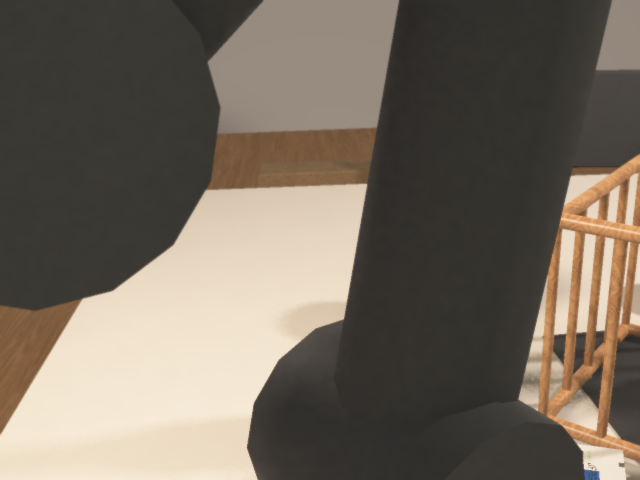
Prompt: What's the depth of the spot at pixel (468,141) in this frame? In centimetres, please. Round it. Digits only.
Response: 24

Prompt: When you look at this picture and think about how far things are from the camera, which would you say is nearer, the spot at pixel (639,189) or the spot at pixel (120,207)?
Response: spot at pixel (120,207)

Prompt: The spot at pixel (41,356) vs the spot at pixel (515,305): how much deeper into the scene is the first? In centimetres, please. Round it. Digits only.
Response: 210

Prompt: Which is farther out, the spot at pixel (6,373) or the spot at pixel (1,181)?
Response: spot at pixel (6,373)

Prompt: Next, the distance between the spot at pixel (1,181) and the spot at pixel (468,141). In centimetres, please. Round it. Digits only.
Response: 13

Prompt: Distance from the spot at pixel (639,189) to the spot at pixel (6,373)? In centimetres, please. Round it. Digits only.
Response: 200

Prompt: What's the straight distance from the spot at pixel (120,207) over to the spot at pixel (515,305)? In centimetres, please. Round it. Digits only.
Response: 13

